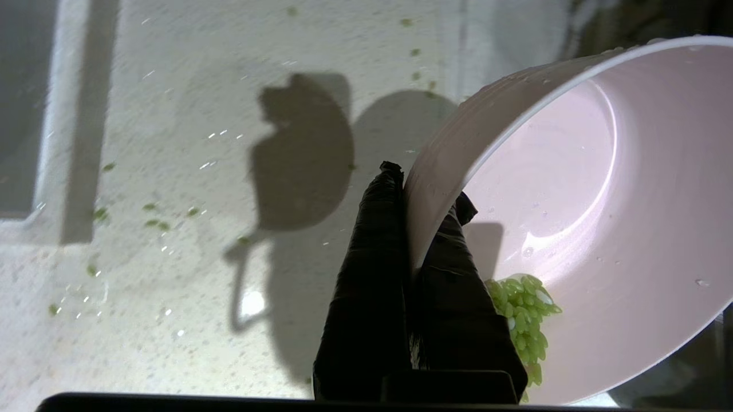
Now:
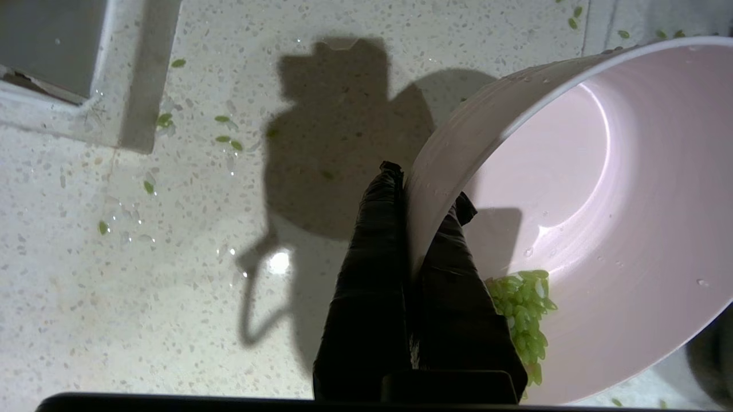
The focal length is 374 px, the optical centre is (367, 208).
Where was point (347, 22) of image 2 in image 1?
[247, 117]
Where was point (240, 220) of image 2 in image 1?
[173, 287]
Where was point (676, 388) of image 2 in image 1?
hidden
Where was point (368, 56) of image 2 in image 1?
[268, 141]
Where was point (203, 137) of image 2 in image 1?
[135, 223]
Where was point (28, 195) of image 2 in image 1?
out of view
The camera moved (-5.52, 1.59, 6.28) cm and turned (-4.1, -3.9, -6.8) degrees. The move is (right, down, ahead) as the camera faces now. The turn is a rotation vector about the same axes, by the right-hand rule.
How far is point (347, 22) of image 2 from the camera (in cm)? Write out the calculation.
Match in image 1: (247, 117)
Lens distortion: small
With the camera's turn undone = (247, 117) rotated by (4.1, 3.9, 6.8) degrees = (285, 78)
Shift in x = 285 - 347 = -62 px
Pixels from centre = 285 - 367 = -82 px
Depth = (focal length * move right - pixels from centre * move ahead) / shift = (374 * (-5.52) - (-82) * 6.28) / (-62) = (-2064.48 - (-514.96)) / (-62) = -1549.52 / (-62) = 25.0 cm
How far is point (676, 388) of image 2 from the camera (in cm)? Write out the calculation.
Match in image 1: hidden, so can't triangulate
Depth by eye ≈ 30.8 cm
